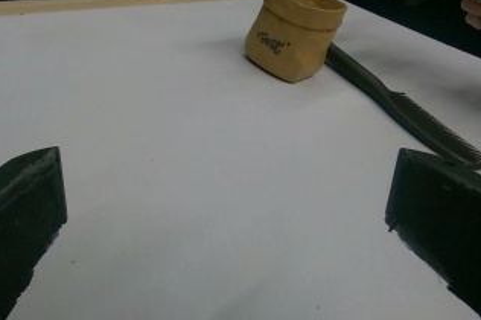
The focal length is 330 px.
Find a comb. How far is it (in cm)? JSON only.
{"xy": [414, 119], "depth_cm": 31.1}
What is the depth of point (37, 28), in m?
0.329
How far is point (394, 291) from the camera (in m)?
0.178
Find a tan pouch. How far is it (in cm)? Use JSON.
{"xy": [297, 22], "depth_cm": 30.2}
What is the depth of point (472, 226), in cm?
6.9
